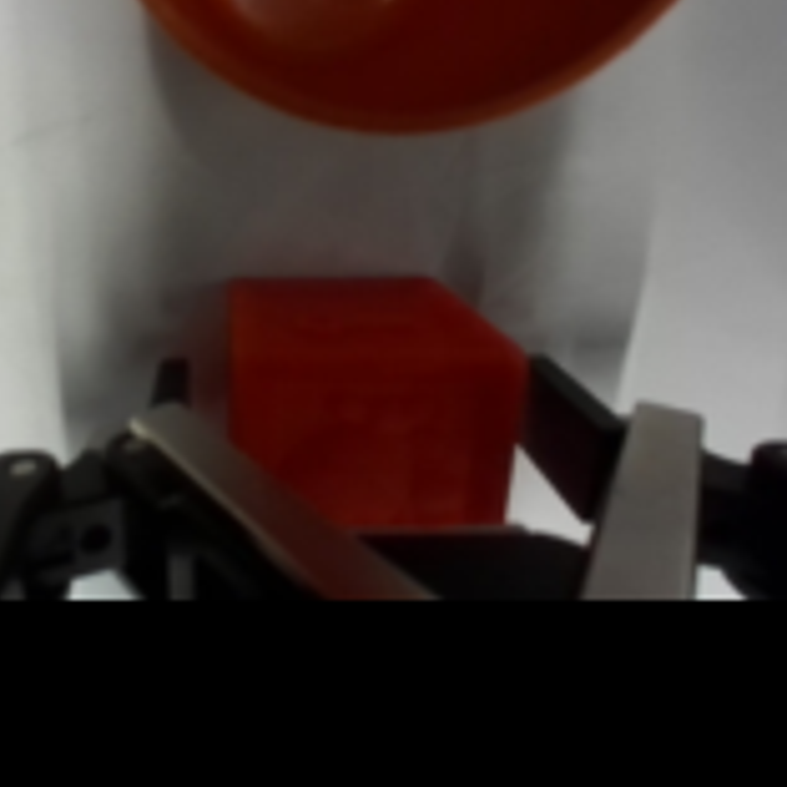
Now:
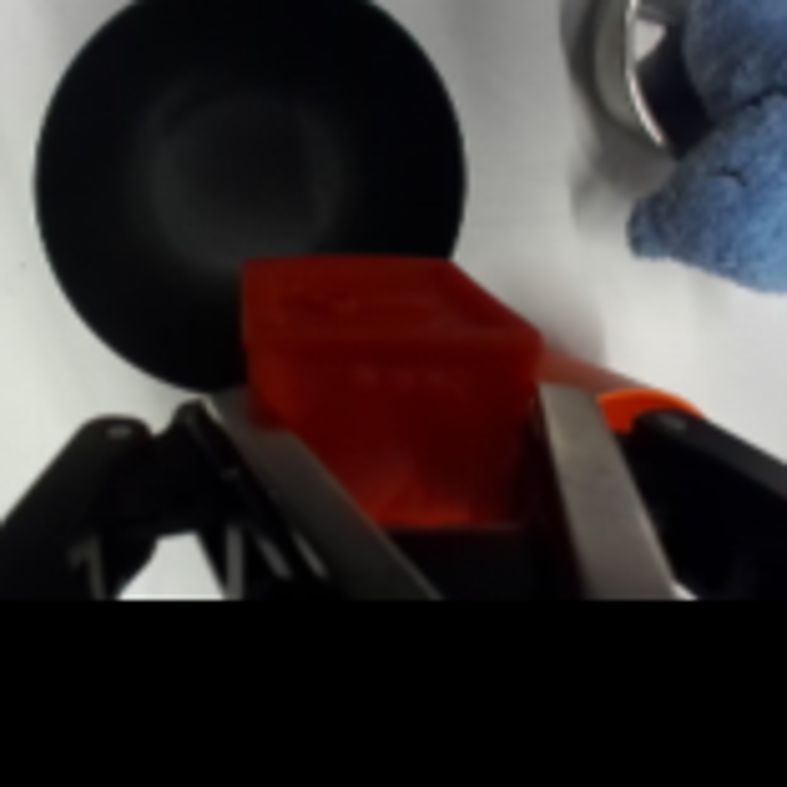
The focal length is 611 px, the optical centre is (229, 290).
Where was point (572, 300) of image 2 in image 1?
out of view
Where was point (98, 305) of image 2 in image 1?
out of view
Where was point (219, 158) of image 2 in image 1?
out of view
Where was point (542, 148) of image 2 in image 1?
out of view
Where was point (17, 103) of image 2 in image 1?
out of view
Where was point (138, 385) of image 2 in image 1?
out of view
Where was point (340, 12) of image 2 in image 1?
out of view
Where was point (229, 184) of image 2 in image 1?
out of view
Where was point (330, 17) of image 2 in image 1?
out of view
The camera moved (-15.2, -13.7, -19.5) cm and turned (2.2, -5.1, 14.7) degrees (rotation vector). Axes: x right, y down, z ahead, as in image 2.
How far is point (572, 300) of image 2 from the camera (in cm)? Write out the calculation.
Same point in image 1: out of view, so can't triangulate
Depth by eye ≈ 32.2 cm
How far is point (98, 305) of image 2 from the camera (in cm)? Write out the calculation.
Same point in image 1: out of view, so can't triangulate
Depth by eye ≈ 26.9 cm
